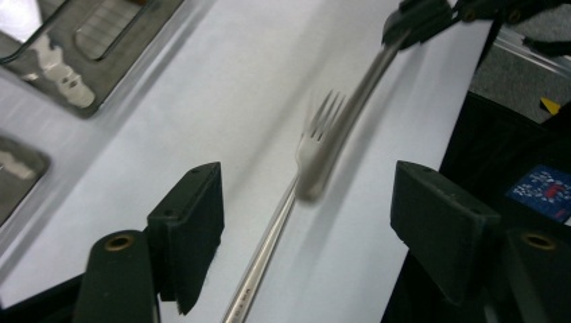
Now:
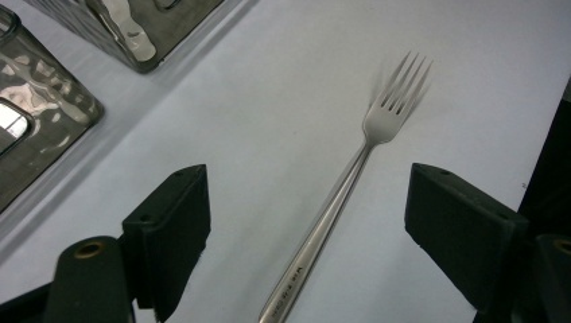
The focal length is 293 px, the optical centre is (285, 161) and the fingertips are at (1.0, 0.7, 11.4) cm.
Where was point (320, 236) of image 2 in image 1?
[263, 260]
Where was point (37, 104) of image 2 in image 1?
out of view
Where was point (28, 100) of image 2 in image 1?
out of view
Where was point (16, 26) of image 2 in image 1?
out of view
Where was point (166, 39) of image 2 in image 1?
[103, 83]
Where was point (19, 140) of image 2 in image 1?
out of view
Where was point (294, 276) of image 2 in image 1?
[244, 297]
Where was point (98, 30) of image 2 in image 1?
[27, 74]
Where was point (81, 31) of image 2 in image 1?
[7, 75]
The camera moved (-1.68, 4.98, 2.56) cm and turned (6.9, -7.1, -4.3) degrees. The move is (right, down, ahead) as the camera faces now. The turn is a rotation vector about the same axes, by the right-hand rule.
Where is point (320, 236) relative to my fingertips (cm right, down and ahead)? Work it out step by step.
Same point in image 1: (263, 260)
Lens distortion: small
Without the rotation = (263, 260) rotated by (-6.9, 7.1, 4.3) degrees = (290, 300)
Parallax in y = 300 - 236 = 64 px
Pixels from centre = 300 - 161 = 139 px
Depth = (focal length · move down - pixels from centre · move ahead) / parallax = (293 · 4.98 - 139 · 2.56) / 64 = (1459.14 - 355.84) / 64 = 1103.3 / 64 = 17.2 cm
Right of the camera = (x - centre x) · depth / focal length = (320 - 285) · 17.2 / 293 = 2.1 cm
Down from the camera = (y - centre y) · depth / focal length = (236 - 161) · 17.2 / 293 = 4.4 cm
From the fingertips = (right, down, depth) - fingertips = (2.1, 4.4, 17.2) - (1.0, 0.7, 11.4) = (1.1, 3.7, 5.8) cm
If I closed now, would that point be between the fingertips? no
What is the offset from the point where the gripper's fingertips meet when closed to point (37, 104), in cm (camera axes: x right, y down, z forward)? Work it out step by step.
Same point in image 1: out of view, so can't triangulate
Depth by eye ≈ 16.0 cm
Right of the camera ≈ -13.7 cm
Down from the camera ≈ -3.2 cm
From the fingertips = (right, down, depth) - fingertips = (-13.7, -3.2, 16.0) - (1.0, 0.7, 11.4) = (-14.7, -3.9, 4.6) cm
If I closed now, would that point be between the fingertips? no
